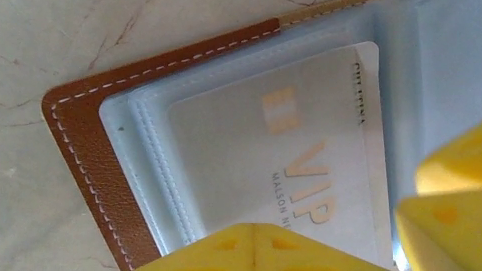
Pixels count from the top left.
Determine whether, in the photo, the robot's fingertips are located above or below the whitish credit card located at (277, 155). below
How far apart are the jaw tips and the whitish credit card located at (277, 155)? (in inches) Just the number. 0.9
